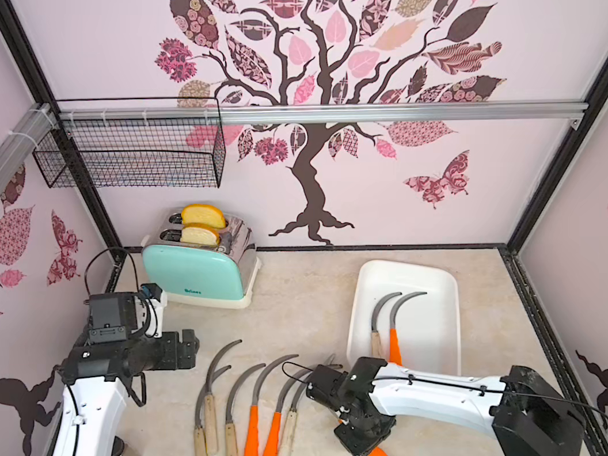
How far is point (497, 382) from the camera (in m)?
0.505
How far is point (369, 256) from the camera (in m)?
1.227
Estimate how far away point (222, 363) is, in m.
1.004
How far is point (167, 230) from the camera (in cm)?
102.8
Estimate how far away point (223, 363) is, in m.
1.003
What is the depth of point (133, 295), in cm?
63.1
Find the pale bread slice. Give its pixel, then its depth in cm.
(194, 236), 99.9 cm
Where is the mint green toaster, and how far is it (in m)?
(223, 275), 1.011 m
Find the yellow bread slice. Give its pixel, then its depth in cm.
(218, 221), 103.5 cm
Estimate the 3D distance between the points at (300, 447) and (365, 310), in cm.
39.6
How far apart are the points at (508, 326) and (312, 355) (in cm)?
51.3
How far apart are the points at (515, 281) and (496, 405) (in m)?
0.819
